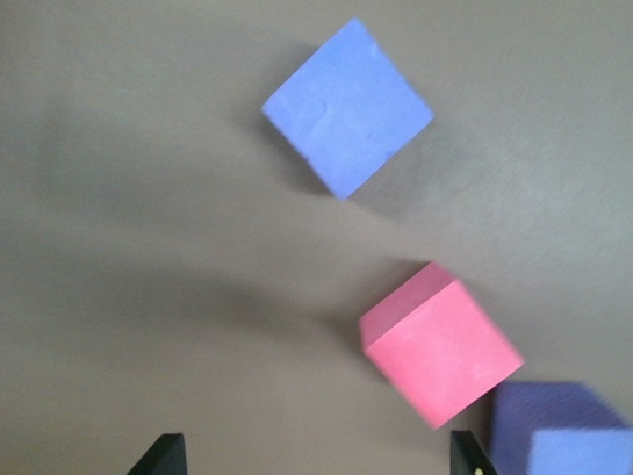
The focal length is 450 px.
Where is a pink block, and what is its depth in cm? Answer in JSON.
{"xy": [432, 340], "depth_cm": 23.3}
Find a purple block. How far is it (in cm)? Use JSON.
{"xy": [561, 440], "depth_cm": 24.7}
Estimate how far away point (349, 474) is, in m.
0.31
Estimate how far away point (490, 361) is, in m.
0.23
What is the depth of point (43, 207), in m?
0.27
